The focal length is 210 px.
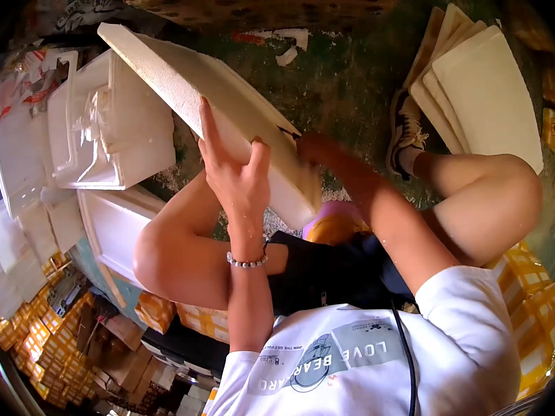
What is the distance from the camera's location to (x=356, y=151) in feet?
2.146

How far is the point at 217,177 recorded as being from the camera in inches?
10.45

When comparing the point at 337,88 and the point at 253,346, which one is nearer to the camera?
the point at 253,346

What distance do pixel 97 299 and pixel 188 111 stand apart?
2.695 m

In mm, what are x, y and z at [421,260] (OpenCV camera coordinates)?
(189, 68, 226)

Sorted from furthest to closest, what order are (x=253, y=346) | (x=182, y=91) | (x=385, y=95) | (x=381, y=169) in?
(x=381, y=169) > (x=385, y=95) > (x=253, y=346) > (x=182, y=91)

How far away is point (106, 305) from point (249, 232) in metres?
2.633

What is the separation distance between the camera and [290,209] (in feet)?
0.966

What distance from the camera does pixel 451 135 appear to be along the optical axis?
431 mm

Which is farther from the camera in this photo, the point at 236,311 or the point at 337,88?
the point at 337,88

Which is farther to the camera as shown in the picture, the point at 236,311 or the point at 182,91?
the point at 236,311

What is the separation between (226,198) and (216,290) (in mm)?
172

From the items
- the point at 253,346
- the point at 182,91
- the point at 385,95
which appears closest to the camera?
the point at 182,91

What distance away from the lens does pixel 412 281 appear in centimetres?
22.9

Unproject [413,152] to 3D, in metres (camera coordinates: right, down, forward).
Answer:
(0.379, -0.155, 0.494)

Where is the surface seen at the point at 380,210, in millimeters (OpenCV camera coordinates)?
(159, 3, 301)

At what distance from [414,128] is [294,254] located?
502 mm

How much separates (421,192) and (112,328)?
308.8 centimetres

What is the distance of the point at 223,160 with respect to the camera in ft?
0.848

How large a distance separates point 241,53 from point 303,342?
80.3cm

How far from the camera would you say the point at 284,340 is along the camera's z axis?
0.314 m

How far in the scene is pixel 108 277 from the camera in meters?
0.907

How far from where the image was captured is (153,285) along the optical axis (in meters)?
0.280
